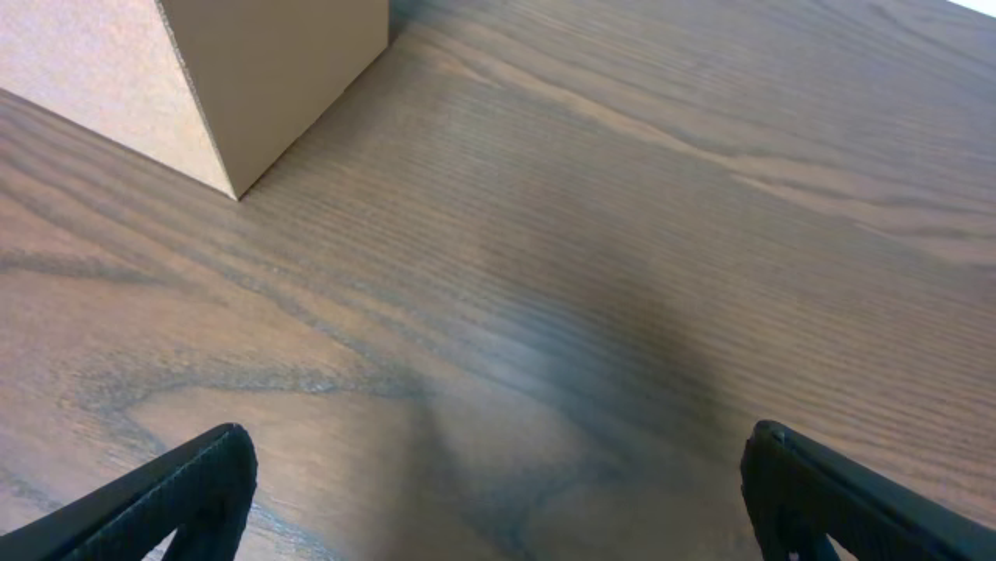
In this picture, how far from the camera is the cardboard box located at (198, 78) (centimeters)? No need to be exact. 17cm
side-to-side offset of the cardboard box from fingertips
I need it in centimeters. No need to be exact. left 10cm
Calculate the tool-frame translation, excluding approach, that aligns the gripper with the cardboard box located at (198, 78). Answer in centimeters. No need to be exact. left 10cm, up 6cm
